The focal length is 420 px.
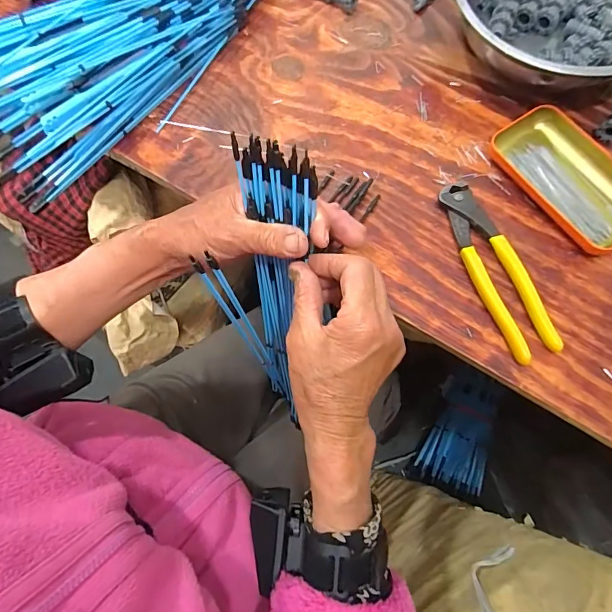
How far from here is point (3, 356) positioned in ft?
1.083

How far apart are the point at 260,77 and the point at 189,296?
0.644 meters

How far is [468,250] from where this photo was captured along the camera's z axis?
0.371 m

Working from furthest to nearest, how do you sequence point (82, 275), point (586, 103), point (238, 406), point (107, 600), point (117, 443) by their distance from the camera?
point (238, 406)
point (586, 103)
point (117, 443)
point (82, 275)
point (107, 600)

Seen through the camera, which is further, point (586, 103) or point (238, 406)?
point (238, 406)

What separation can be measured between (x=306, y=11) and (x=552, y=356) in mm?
454

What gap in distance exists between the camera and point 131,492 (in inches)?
14.50

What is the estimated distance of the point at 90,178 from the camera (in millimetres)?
701

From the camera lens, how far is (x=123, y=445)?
1.268 feet

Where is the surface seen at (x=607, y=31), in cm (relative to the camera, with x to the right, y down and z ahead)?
(30.9, -28.1, 43.3)

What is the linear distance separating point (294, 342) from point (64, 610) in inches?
7.19

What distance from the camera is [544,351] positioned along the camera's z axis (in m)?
0.349

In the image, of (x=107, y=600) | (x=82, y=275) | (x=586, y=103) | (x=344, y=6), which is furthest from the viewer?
(x=344, y=6)

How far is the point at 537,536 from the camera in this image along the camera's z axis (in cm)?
51.3

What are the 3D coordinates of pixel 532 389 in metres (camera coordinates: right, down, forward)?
(0.181, 0.066, 0.338)

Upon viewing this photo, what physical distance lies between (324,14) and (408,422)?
840mm

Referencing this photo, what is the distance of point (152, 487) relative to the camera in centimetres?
37.3

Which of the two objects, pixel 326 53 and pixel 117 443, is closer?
pixel 117 443

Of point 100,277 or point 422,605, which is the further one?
point 422,605

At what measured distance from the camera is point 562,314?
359 mm

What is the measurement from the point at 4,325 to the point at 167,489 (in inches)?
7.49

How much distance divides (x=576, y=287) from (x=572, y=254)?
0.031 m

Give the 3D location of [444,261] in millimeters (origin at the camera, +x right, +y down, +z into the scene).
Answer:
(123, -39, 376)
